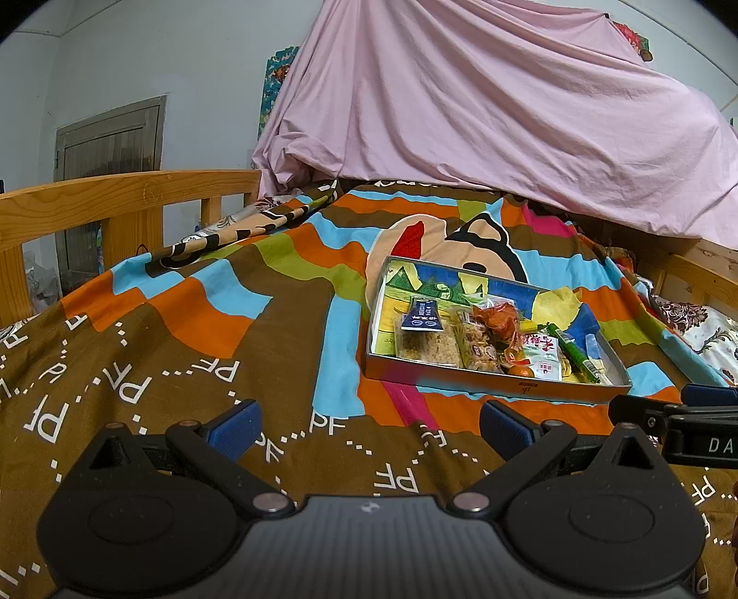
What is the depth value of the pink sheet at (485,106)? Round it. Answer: 73 centimetres
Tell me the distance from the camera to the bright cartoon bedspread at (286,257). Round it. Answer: 46 centimetres
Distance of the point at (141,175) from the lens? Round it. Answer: 36 centimetres
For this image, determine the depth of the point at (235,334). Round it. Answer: 28 centimetres
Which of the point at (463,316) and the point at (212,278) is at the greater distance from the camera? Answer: the point at (463,316)
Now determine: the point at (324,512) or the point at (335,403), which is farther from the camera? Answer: the point at (335,403)
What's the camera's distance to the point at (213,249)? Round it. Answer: 44 centimetres
